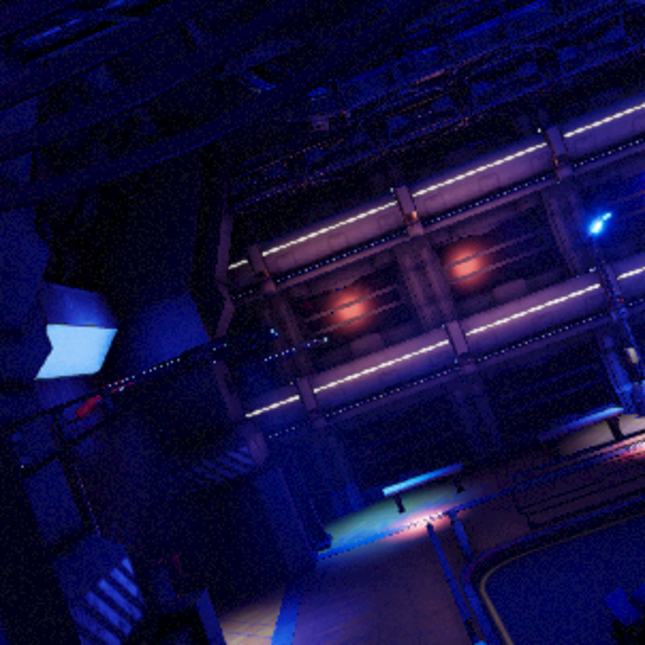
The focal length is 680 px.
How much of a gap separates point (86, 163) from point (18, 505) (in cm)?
1586

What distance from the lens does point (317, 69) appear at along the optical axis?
11.7 feet

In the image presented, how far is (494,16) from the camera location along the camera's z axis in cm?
1563

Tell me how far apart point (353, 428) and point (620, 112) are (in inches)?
511

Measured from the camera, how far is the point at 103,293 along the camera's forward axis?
60.0ft

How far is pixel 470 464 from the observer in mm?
22621

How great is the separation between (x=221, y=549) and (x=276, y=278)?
885cm

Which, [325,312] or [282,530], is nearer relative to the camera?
[282,530]

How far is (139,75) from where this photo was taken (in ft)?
51.8

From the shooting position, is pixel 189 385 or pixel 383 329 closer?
pixel 189 385

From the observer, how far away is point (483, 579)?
13768 mm

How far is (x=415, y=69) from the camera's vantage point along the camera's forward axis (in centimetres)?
1519

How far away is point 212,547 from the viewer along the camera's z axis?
1798 centimetres

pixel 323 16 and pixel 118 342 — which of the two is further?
pixel 118 342

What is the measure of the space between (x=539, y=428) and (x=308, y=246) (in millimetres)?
9637

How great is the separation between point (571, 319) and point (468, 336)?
3.29 m

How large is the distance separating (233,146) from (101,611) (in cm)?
1773

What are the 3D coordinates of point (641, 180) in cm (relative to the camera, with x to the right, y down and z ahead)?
(1035, -457, 2292)

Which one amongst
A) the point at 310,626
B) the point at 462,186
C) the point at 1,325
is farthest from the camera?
the point at 462,186

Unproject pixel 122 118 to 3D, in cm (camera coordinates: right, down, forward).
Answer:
(-481, -485, 1636)

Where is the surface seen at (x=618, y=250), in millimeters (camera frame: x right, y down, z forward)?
(9523, -2266, 22656)

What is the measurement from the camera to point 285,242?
22.1m

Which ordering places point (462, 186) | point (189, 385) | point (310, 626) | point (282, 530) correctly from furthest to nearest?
point (462, 186) → point (189, 385) → point (282, 530) → point (310, 626)
